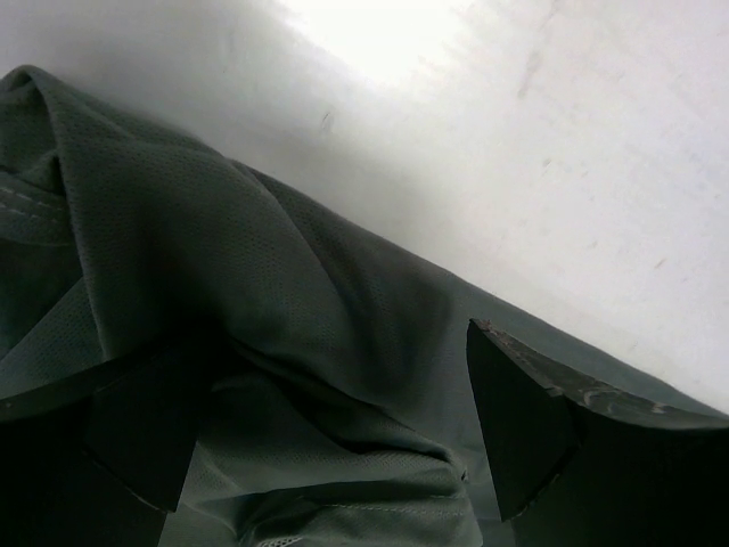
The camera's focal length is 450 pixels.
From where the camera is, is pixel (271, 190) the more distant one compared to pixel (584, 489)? yes
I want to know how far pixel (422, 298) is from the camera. 0.169 metres, roughly.
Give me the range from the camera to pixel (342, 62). 0.121 metres.
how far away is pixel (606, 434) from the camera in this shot 0.065 metres, roughly.
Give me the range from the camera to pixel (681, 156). 0.171 metres.
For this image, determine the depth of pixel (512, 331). Roughly 0.194 metres.
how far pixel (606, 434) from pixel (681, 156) Roughly 0.156 metres.
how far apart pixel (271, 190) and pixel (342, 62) My estimate is 0.041 metres.
